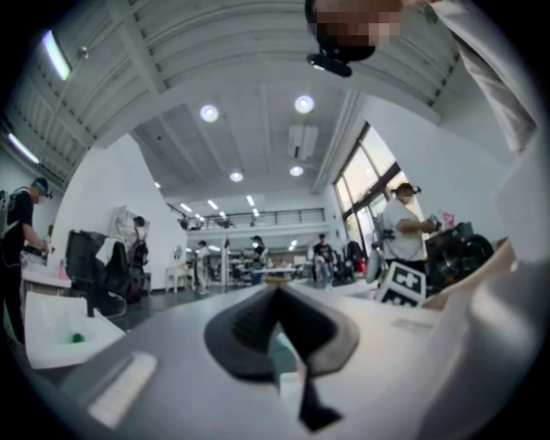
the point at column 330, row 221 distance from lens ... 5.9m
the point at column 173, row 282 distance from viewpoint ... 3.1m
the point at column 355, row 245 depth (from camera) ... 3.9m
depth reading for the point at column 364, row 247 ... 3.8m
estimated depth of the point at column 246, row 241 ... 6.4m
